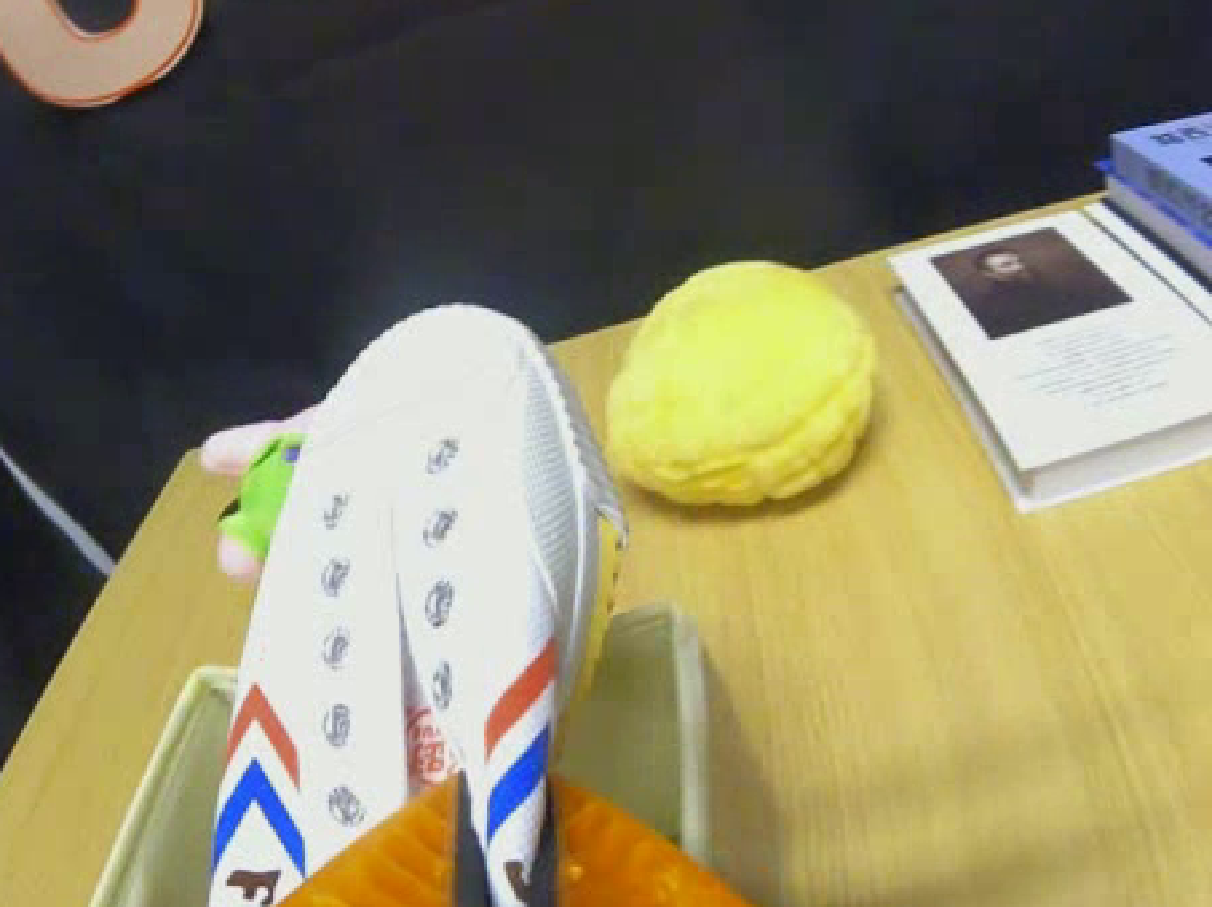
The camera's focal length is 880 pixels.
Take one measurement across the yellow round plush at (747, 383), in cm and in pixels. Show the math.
Actual size ≈ 13.9 cm
Endpoints: (614, 383), (870, 383)
Size in pixels = 870 - 614 = 256 px
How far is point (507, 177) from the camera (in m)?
0.742
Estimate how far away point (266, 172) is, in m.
0.767
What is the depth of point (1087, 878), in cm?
22.2
